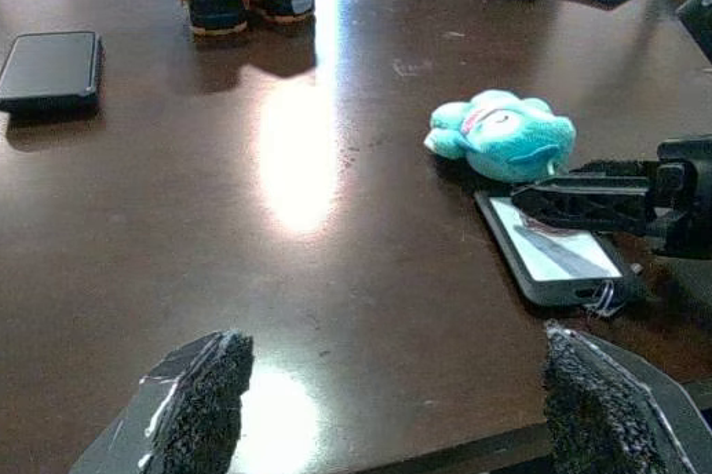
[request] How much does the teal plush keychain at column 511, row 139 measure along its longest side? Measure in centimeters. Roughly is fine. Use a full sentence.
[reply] The longest measurement of the teal plush keychain at column 511, row 139 is around 9 cm.
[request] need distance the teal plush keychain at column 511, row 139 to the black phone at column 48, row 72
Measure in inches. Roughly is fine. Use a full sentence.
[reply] The straight-line distance between the teal plush keychain at column 511, row 139 and the black phone at column 48, row 72 is 14 in.
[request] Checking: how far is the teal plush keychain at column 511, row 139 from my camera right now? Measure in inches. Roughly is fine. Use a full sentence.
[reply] From the viewpoint of this photo, the teal plush keychain at column 511, row 139 is 13 in away.
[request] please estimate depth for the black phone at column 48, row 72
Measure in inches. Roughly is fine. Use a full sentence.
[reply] The black phone at column 48, row 72 is at a depth of 17 in.
